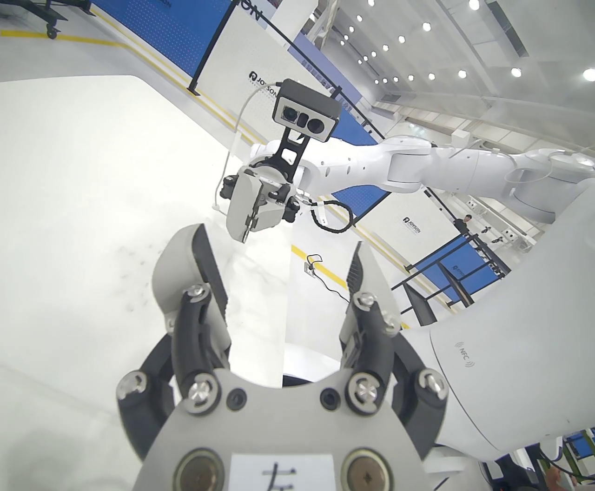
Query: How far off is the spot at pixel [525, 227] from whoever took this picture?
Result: The camera is 155.1 inches from the spot at pixel [525, 227].
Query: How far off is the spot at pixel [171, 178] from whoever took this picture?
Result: The camera is 17.0 inches from the spot at pixel [171, 178].
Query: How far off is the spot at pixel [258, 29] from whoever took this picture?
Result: The camera is 93.8 inches from the spot at pixel [258, 29].
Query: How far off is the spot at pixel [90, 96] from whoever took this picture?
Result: The camera is 15.9 inches from the spot at pixel [90, 96].
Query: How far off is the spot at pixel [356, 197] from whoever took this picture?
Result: The camera is 141.9 inches from the spot at pixel [356, 197].
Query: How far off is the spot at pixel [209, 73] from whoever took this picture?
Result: The camera is 106.9 inches from the spot at pixel [209, 73].
